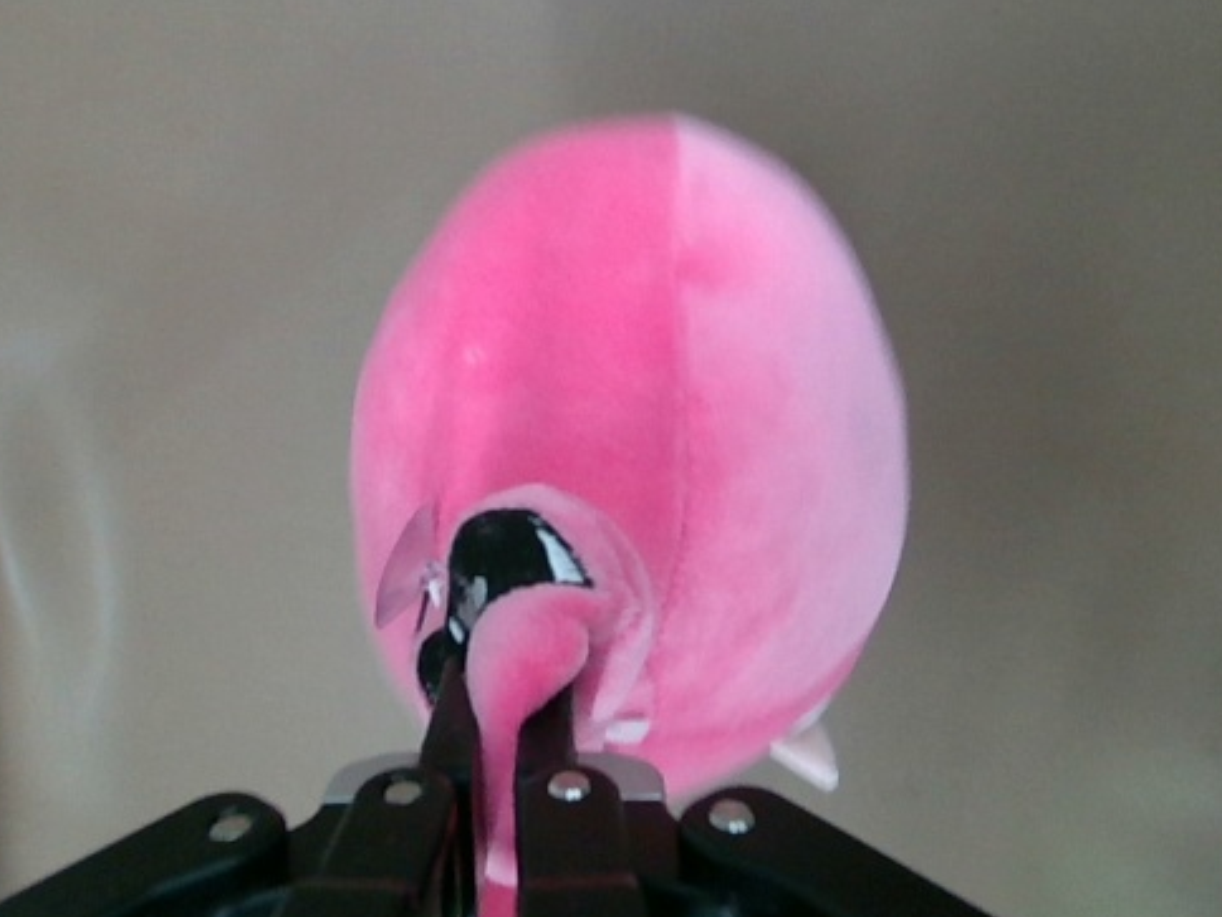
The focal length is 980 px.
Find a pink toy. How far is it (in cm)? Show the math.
Location: (632, 400)
Edge pixels: (525, 146), (718, 774)
Apparent size = √((718 - 525)² + (774 - 146)²) = 657 px
Physical size ≈ 12.8 cm
Depth = focal length × physical size / apparent size = 980 × 12.8 / 657 = 19.1 cm
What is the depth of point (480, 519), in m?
0.158
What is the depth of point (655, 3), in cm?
50.0
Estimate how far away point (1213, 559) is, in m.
0.607
